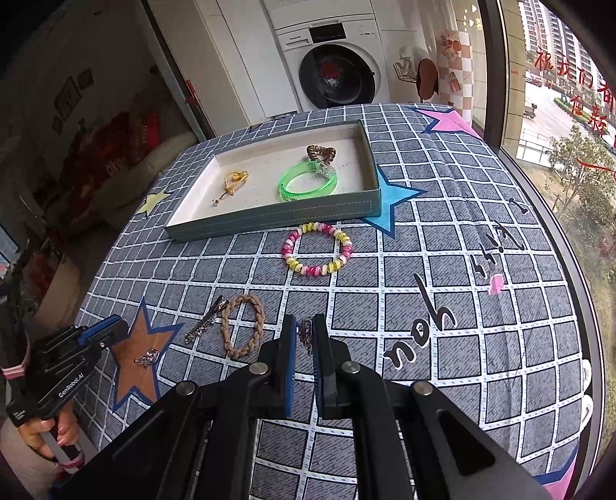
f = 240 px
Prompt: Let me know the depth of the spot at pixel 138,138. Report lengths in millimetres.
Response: 1301 millimetres

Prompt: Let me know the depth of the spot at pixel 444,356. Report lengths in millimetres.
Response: 145 millimetres

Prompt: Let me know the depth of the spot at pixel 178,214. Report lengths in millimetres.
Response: 327 millimetres

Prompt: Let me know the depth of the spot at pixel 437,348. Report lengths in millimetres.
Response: 151 millimetres

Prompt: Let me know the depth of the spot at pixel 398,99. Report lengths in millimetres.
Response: 1114 millimetres

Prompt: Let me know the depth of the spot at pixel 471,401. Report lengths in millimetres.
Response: 117 millimetres

